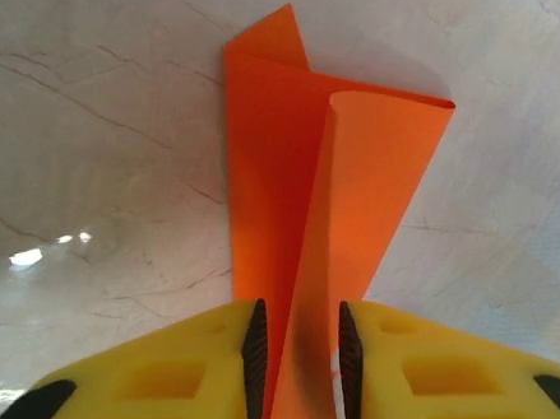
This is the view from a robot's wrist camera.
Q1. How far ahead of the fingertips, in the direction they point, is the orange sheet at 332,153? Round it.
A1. 0.04 m

